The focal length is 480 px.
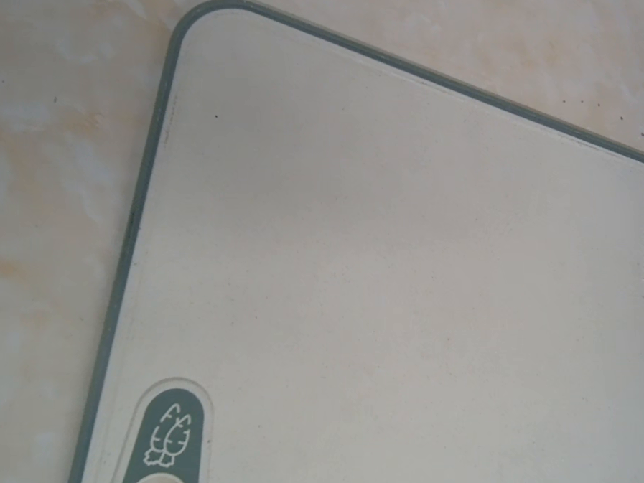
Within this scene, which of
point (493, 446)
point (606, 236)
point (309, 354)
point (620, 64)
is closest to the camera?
point (309, 354)

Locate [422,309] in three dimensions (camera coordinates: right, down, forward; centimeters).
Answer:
(6.1, 3.8, 28.2)

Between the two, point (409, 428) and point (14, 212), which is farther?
point (409, 428)

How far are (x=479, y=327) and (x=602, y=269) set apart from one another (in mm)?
112

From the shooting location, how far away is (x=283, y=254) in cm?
26.2

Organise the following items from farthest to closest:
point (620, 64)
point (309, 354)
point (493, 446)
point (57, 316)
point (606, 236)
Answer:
point (620, 64), point (606, 236), point (493, 446), point (309, 354), point (57, 316)

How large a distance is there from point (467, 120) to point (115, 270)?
0.225 metres

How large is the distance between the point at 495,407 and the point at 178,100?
0.804ft

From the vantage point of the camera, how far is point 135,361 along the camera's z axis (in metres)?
0.236

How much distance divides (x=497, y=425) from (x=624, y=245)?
0.162m

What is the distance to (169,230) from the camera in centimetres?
24.8

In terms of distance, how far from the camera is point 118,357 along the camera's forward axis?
9.21 inches

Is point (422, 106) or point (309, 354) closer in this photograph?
point (309, 354)

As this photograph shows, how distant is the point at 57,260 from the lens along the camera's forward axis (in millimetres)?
234

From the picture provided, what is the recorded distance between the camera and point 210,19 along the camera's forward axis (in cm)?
26.9

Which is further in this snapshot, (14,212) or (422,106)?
(422,106)

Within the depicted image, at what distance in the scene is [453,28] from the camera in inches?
12.55

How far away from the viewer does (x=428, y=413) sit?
0.273 meters

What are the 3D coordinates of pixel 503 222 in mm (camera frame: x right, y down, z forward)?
(121, -12, 307)

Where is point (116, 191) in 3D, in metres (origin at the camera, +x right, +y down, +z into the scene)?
(-0.097, -0.022, 0.244)

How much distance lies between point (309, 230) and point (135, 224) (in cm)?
8.7

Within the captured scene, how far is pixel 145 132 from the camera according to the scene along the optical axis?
0.826ft

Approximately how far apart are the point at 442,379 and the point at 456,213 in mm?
95
